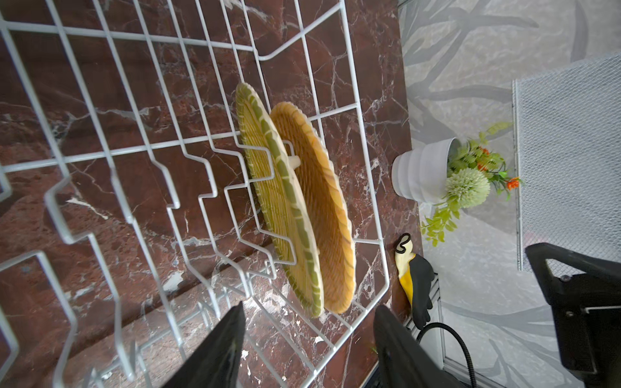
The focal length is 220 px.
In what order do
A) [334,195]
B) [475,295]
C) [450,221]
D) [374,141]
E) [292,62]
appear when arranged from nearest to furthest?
1. [334,195]
2. [292,62]
3. [450,221]
4. [374,141]
5. [475,295]

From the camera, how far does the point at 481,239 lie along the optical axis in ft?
1.865

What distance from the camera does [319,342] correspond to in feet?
1.137

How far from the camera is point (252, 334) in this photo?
27.0cm

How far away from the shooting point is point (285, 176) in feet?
0.357

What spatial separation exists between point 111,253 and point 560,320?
39.8cm

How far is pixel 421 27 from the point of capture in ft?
1.806

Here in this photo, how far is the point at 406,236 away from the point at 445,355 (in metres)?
0.493

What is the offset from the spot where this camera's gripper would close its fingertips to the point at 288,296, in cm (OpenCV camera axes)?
(-3.0, 8.5, 21.0)

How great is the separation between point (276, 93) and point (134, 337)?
285 millimetres

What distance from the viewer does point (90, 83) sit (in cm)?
17.4

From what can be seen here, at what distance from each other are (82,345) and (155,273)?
0.210 ft

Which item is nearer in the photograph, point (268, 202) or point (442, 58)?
point (268, 202)

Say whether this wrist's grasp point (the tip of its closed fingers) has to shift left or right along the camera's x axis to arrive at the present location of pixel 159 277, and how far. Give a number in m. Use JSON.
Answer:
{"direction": "left", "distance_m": 0.142}

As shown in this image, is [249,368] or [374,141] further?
[374,141]

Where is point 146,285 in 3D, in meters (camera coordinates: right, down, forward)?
(-0.149, 0.079, 0.199)

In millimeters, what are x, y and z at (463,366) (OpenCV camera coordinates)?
(482, 508, 682)

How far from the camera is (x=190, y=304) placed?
0.224m

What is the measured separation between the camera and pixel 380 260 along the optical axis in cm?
46.5

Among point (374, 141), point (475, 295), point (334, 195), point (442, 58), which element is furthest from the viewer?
point (475, 295)

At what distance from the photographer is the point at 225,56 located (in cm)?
24.6

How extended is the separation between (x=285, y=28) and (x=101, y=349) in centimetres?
38.1

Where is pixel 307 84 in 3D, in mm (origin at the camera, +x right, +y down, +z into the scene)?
(-3, -153, 327)

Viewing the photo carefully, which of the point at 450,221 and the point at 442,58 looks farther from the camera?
the point at 442,58

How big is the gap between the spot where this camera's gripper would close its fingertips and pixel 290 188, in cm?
5.5

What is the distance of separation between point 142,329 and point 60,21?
24.2 centimetres

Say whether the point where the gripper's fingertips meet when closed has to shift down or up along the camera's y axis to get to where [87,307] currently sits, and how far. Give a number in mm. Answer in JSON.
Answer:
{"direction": "down", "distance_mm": 36}
